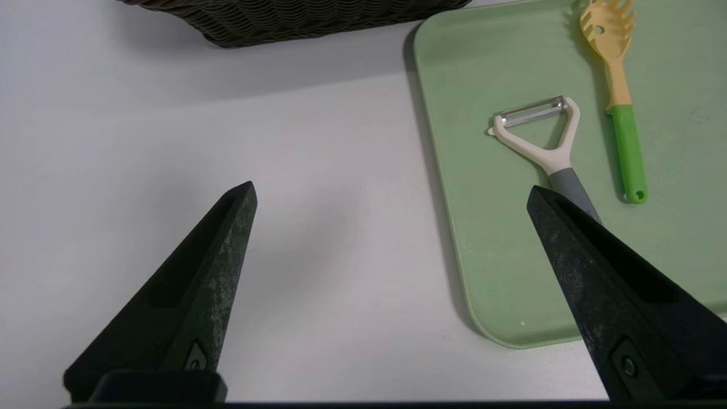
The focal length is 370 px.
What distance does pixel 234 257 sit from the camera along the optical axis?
10.1 centimetres

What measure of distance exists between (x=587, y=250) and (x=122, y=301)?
0.300m

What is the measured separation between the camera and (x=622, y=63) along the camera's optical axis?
0.298 metres

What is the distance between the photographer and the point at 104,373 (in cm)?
5.9

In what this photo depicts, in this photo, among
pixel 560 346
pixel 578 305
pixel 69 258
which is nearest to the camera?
pixel 578 305

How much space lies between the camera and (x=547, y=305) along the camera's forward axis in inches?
10.07

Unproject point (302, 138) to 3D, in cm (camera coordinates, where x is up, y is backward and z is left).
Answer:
(5.5, -29.5, 4.8)

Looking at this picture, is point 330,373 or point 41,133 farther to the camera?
point 41,133

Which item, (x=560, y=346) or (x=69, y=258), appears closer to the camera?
(x=560, y=346)

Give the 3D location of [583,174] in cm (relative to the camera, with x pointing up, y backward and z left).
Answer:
(2.5, -27.7, -16.8)

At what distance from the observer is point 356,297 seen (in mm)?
263

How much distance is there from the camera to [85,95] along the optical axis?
312mm

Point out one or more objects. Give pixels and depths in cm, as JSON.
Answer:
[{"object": "table", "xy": [170, 142], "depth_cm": 29.8}]

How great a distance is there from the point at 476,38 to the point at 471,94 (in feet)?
0.178

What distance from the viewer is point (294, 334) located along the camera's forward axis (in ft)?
0.850

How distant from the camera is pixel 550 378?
0.806ft

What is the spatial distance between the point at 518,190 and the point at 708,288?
145 mm

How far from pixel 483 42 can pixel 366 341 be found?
0.847ft
